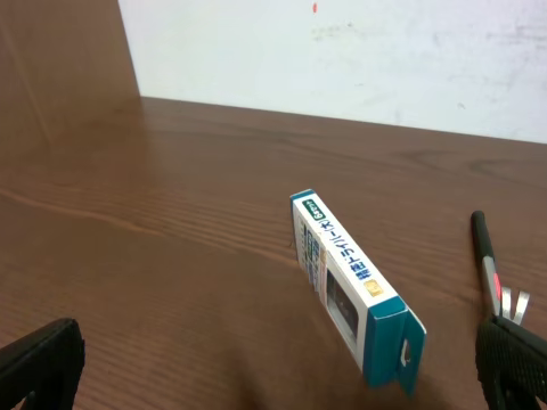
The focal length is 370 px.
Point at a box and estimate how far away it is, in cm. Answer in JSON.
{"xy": [380, 326], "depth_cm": 20.7}
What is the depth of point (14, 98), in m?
0.50
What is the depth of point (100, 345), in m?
0.28
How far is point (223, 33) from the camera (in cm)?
60.7
